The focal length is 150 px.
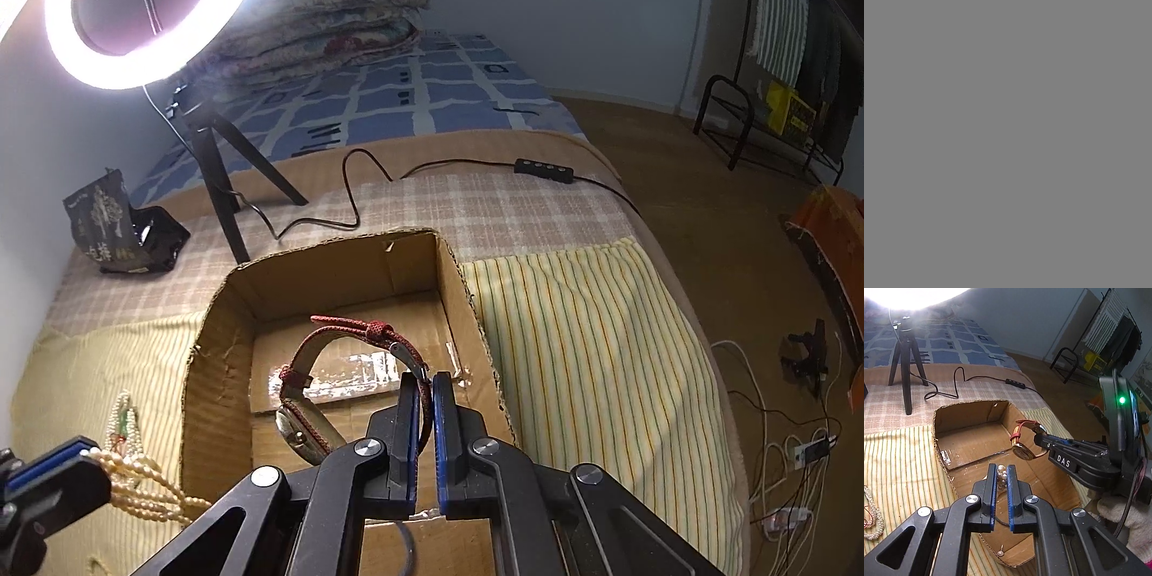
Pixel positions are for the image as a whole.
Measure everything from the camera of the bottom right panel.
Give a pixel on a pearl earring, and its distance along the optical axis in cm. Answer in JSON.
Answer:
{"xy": [1001, 553], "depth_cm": 17.3}

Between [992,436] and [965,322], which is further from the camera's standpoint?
[965,322]

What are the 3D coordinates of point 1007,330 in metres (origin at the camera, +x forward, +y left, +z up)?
(1.451, -0.002, 1.134)

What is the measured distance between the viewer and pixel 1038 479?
0.957ft

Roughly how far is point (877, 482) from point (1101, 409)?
1752mm

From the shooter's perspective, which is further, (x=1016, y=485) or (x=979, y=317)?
(x=979, y=317)

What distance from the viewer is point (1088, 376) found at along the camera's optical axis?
90.01 inches

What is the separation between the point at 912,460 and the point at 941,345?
1.903 feet

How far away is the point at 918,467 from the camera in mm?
220

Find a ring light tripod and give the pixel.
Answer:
(906, 372)

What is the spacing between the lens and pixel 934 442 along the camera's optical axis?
0.637 ft

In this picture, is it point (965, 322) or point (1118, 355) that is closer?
point (965, 322)

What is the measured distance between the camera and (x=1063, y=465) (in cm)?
14.3

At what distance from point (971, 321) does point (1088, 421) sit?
4.583 ft

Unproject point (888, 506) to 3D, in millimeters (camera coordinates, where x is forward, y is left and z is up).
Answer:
(157, 174, -113)

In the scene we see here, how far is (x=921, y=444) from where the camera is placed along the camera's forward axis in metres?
0.245

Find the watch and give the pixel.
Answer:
(1024,444)

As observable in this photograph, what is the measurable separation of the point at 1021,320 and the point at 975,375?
1.439 metres

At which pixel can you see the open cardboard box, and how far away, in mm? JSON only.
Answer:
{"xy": [970, 419], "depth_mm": 298}

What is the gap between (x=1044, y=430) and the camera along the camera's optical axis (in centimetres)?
22.7

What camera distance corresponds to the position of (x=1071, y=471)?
13.3 cm
